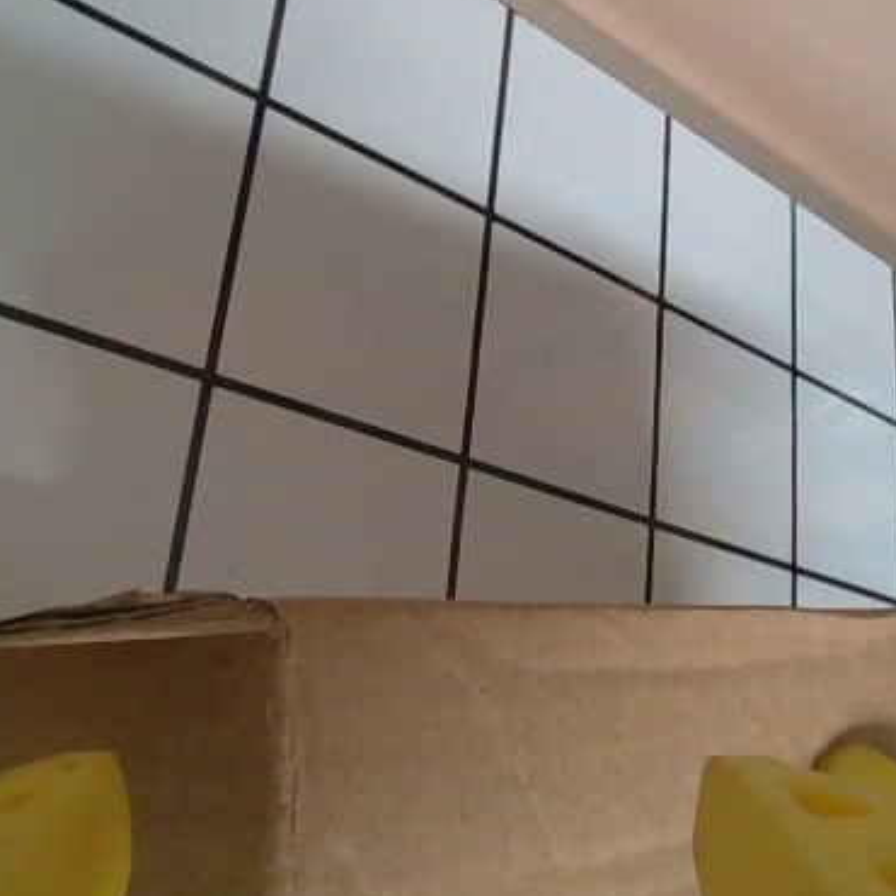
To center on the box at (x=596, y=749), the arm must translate right.
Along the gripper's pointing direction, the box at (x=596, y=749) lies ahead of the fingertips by 3 cm.
